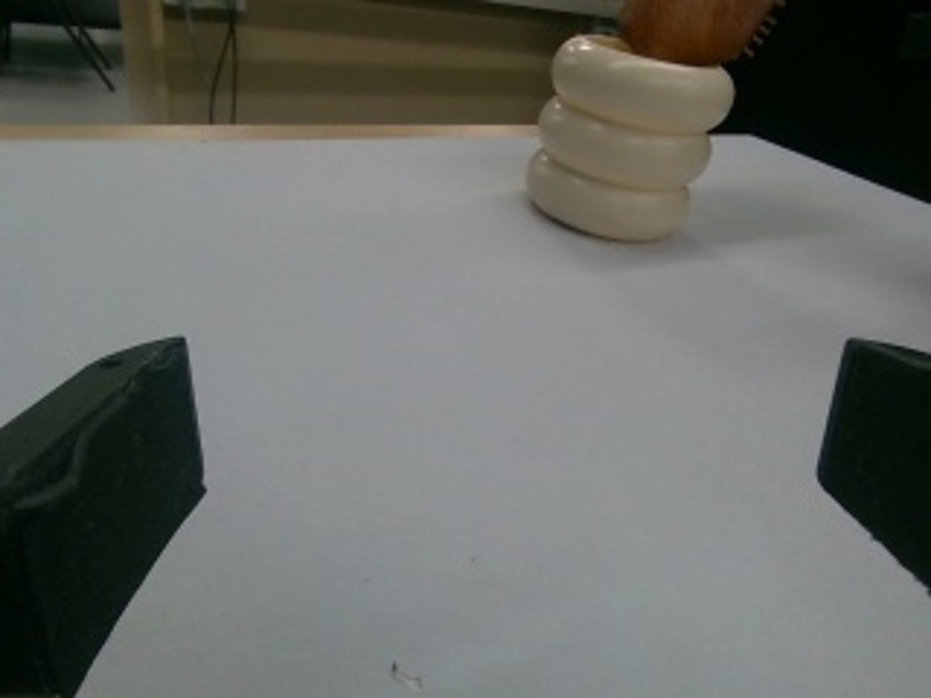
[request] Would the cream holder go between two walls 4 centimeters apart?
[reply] no
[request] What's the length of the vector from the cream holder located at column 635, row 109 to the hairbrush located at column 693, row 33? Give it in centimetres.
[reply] Roughly 5.7 centimeters.
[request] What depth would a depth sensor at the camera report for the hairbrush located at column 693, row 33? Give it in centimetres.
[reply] About 34.4 centimeters from the camera.
